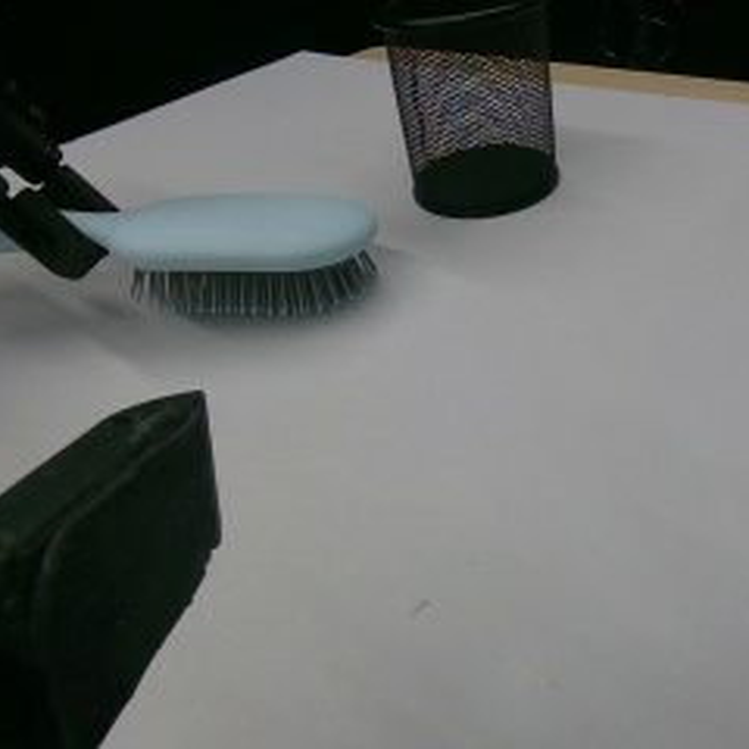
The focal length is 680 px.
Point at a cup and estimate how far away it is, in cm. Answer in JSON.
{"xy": [466, 48], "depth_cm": 30.2}
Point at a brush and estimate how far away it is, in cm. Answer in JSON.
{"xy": [244, 254], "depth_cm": 28.4}
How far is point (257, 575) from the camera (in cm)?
20.4
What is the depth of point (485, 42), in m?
0.30
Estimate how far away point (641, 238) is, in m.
0.32
